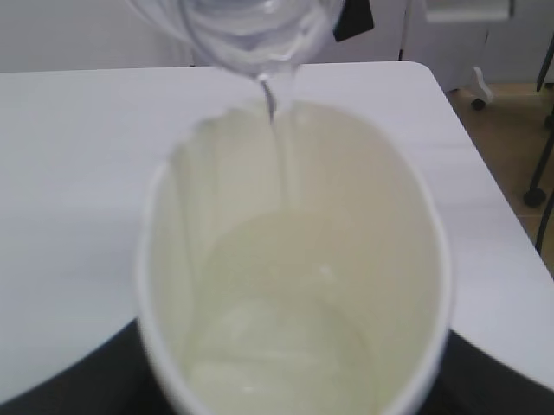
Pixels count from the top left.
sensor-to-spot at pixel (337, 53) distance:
168 centimetres
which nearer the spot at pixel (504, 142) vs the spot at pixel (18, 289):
The spot at pixel (18, 289)
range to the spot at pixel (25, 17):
71 centimetres
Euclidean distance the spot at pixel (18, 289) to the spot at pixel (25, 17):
60 centimetres
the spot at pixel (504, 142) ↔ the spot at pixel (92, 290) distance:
174 centimetres
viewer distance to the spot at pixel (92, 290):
28 centimetres
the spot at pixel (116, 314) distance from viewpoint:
27 centimetres
